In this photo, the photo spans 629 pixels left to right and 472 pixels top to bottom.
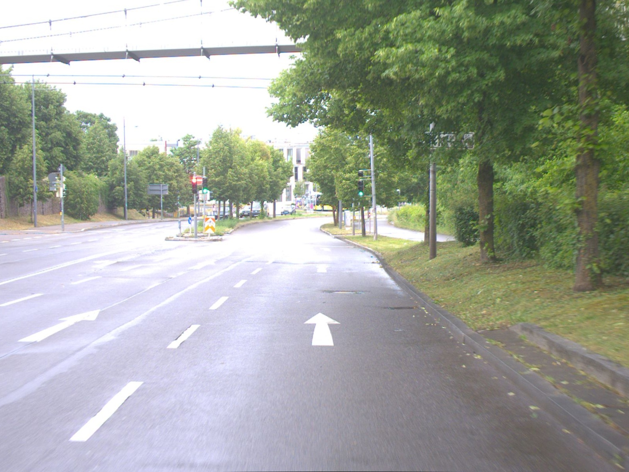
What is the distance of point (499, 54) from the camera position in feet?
74.7

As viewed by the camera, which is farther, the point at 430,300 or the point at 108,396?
the point at 430,300

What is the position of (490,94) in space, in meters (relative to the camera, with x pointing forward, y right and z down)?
(22.40, 2.93, -2.34)

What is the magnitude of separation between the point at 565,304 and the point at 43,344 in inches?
248

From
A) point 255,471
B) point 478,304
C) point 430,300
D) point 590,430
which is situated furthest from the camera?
point 430,300

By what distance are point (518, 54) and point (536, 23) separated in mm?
621

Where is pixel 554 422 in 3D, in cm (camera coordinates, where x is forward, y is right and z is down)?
(985, 176, 135)

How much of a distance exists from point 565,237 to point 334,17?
6447 millimetres

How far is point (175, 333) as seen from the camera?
1718 centimetres

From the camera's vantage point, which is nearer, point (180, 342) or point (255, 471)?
point (255, 471)

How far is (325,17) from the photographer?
978 inches

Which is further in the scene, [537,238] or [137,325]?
[537,238]

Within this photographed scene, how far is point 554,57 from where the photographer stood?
74.1 ft

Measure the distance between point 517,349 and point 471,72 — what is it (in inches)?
365

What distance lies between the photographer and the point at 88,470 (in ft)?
26.8

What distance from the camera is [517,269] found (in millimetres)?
24748

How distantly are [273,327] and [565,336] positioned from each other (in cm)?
568

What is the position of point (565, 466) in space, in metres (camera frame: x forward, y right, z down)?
(8.23, 1.54, 1.40)

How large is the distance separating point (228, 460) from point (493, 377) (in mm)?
4697

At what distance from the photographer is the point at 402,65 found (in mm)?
22618

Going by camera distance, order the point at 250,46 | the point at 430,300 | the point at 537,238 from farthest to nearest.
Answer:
the point at 250,46 → the point at 537,238 → the point at 430,300

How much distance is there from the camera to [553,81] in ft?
77.3

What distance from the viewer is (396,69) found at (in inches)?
976
